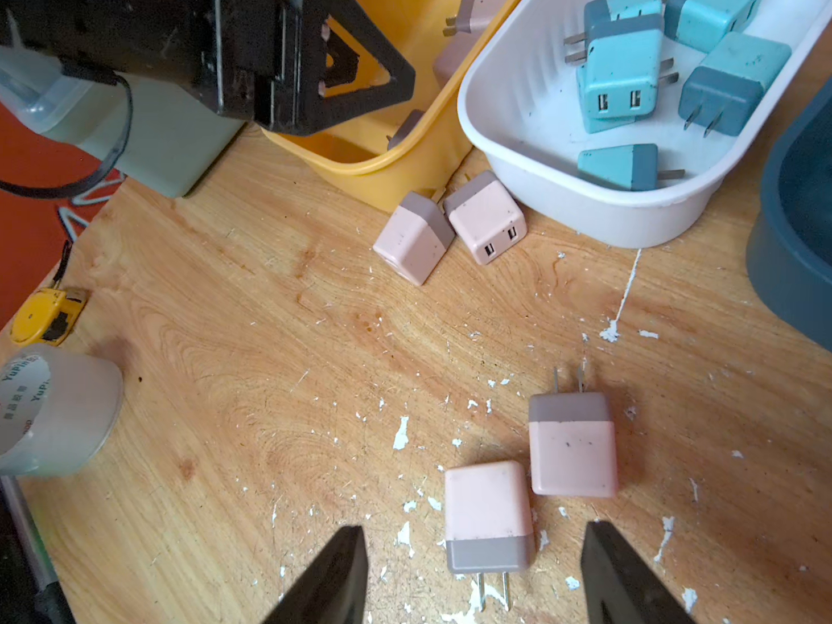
Input: How far away does the pink plug @ (489,516) sit from the point where this was shot, in mm? Just the number.
Output: 187
Input: teleop check: sideways distance from claw to the pink plug @ (489,516), in mm? Just the number. Positive means right.
Output: 7
